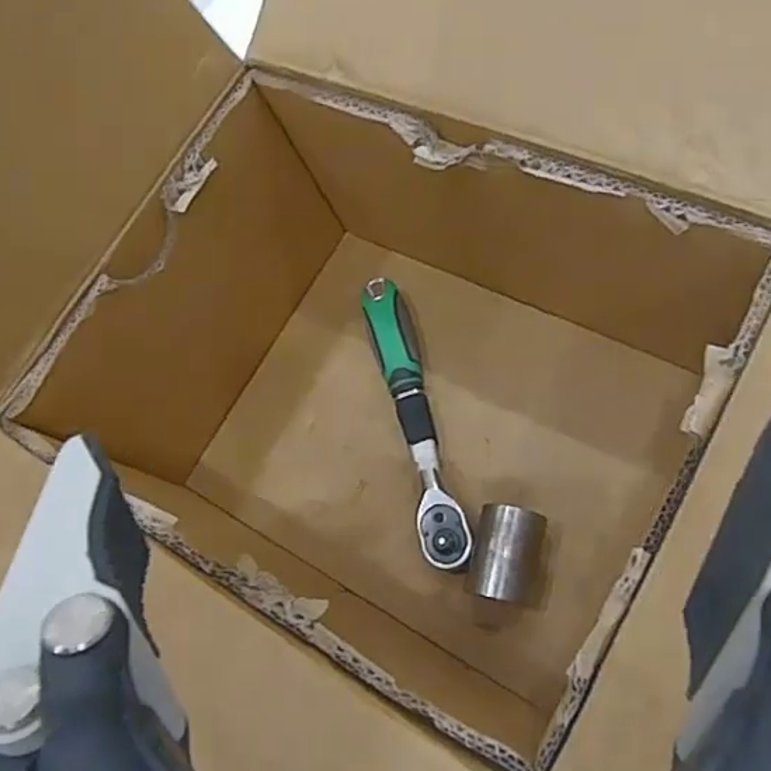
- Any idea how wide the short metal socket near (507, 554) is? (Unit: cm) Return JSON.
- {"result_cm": 3.7}
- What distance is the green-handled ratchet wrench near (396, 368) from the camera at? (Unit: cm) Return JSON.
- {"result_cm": 43.2}
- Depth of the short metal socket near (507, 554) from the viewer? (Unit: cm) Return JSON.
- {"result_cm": 37.0}
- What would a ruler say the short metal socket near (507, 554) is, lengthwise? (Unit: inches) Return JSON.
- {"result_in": 2.1}
